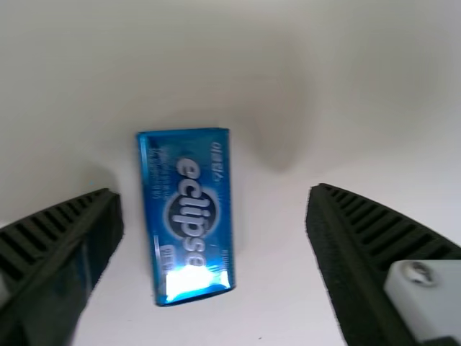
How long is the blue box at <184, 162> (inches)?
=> 2.9 inches
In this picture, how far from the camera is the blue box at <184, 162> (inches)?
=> 4.4 inches
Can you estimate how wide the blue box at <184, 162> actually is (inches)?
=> 1.4 inches
